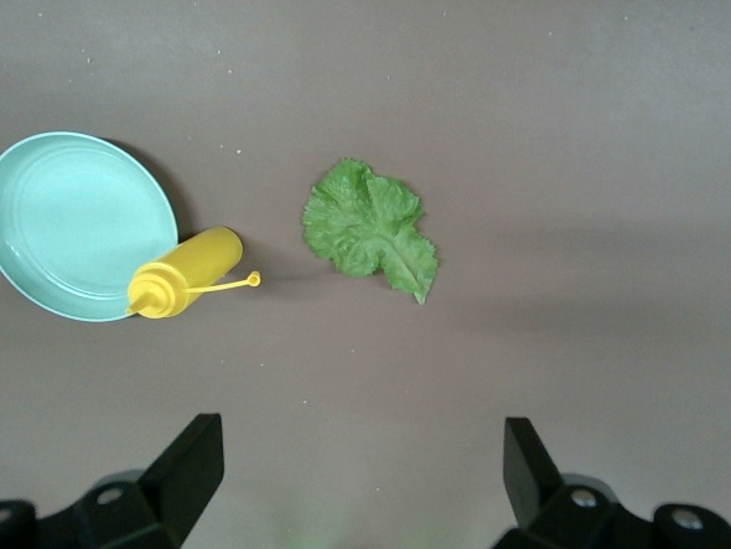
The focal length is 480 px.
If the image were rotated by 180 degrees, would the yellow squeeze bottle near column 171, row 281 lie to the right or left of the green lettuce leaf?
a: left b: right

b

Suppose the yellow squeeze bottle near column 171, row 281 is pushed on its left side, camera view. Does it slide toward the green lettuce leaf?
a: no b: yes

b

